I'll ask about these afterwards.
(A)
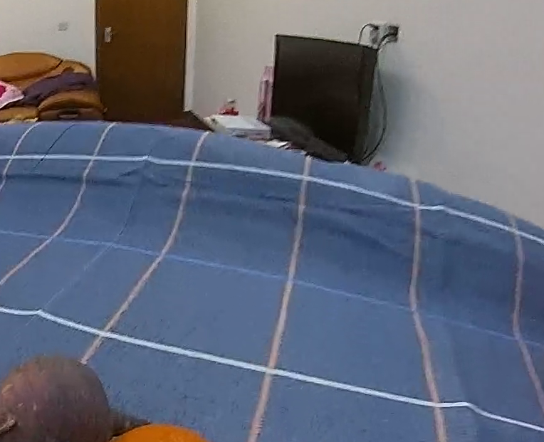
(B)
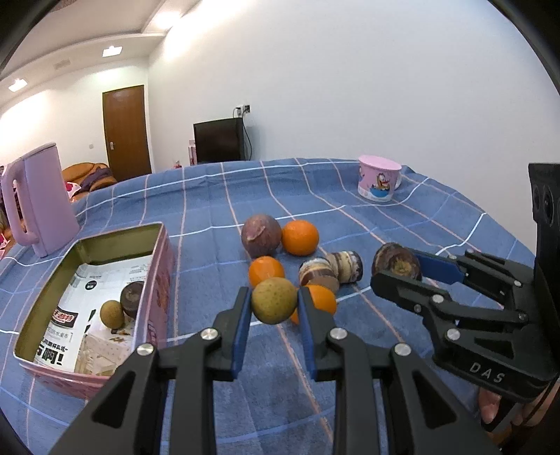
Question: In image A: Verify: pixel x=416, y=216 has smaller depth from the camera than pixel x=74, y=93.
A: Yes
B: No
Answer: A: Yes

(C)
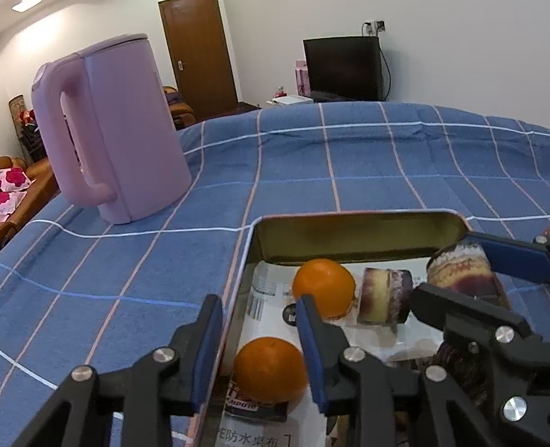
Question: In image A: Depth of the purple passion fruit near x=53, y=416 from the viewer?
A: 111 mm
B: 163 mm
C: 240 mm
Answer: A: 111 mm

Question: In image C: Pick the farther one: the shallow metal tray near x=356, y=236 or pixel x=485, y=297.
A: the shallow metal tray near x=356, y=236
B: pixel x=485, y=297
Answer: A: the shallow metal tray near x=356, y=236

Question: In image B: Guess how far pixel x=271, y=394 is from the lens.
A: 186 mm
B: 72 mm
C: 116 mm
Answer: C: 116 mm

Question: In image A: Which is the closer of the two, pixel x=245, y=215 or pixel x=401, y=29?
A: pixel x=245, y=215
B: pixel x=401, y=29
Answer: A: pixel x=245, y=215

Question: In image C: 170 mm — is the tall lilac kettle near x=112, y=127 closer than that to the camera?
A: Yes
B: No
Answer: B: No

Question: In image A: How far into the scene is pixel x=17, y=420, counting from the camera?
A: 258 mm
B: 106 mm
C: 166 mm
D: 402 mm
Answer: B: 106 mm

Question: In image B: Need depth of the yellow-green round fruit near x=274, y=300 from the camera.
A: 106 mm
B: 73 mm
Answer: A: 106 mm

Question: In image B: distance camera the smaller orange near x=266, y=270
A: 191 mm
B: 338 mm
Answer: A: 191 mm

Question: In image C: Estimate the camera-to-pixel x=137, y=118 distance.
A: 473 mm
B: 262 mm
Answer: B: 262 mm

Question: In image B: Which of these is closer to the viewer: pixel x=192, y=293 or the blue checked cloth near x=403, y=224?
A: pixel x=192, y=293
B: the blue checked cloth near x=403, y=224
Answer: A: pixel x=192, y=293

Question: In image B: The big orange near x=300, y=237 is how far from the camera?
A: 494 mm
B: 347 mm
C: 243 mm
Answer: C: 243 mm

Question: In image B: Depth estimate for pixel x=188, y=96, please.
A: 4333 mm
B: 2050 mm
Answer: B: 2050 mm

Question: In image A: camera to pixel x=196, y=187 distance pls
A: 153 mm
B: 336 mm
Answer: B: 336 mm

